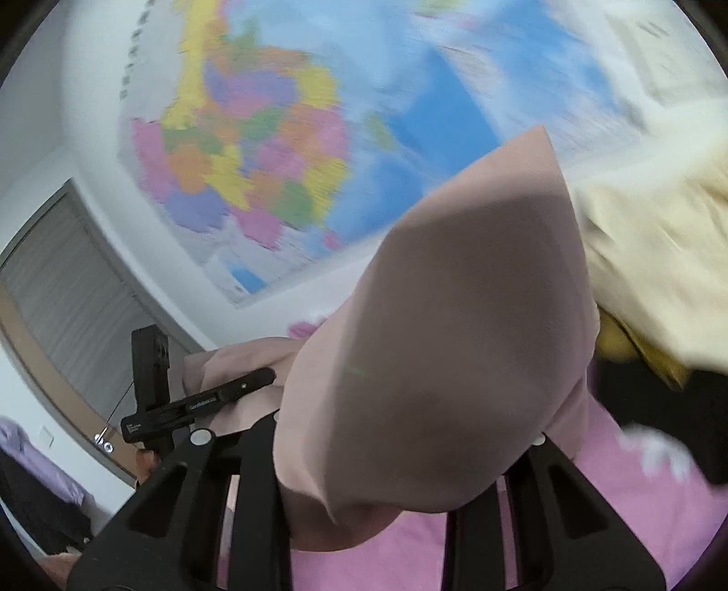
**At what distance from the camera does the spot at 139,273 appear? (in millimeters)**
1112 mm

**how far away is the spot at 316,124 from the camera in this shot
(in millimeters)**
280 mm

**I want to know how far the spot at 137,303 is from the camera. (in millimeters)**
1095 mm

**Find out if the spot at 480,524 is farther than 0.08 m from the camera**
no

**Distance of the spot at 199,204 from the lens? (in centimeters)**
50.8 cm

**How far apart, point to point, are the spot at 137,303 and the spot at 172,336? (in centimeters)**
26.6 cm

